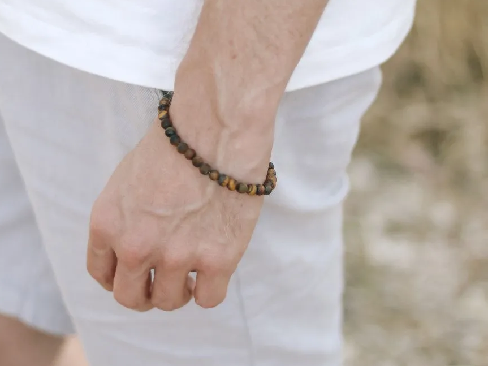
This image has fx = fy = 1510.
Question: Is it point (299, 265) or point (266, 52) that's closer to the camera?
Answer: point (266, 52)

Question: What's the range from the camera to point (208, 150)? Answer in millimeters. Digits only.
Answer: 811

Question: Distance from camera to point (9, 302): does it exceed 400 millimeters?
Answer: Yes.

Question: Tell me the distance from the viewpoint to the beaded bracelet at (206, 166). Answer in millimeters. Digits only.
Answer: 808

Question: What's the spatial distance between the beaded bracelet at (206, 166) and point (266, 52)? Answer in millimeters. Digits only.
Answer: 71

